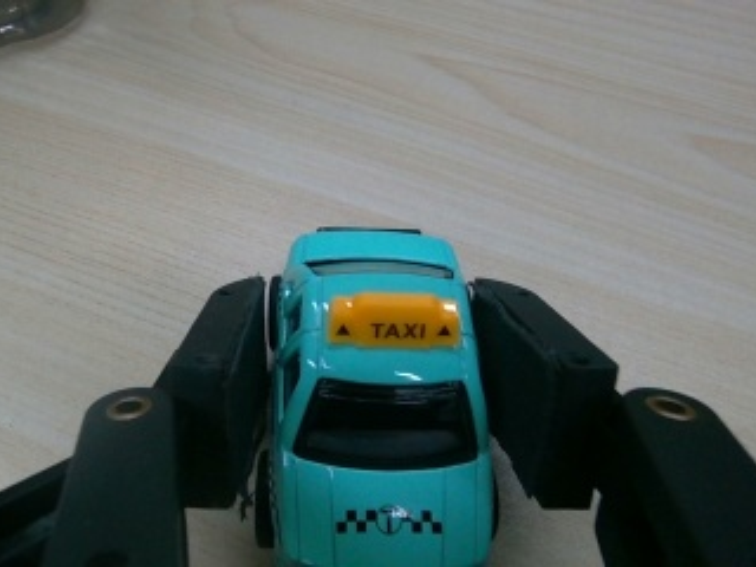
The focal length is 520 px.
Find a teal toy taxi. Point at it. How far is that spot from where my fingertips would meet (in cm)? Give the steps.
Where the fingertips would meet: pixel (365, 313), depth ≈ 11.2 cm
Teal toy taxi: pixel (376, 490), depth ≈ 7.7 cm
Ahead = object depth − fingertip depth = 7.7 − 11.2 = -3.5 cm
Right of the fingertips ≈ -0.1 cm
Down from the fingertips ≈ 2.5 cm
Total distance = √(ahead² + right² + down²) = √((-3.5)² + (-0.1)² + 2.5²) = 4.3 cm
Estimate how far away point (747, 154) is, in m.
0.155
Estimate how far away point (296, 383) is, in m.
0.070
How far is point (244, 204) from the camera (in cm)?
13.7
